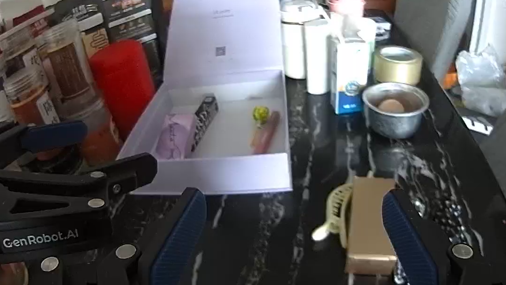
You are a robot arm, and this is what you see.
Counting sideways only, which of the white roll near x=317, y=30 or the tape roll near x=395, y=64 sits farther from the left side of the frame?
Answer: the tape roll
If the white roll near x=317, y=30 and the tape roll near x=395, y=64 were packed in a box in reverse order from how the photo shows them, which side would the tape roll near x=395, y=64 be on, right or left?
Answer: left
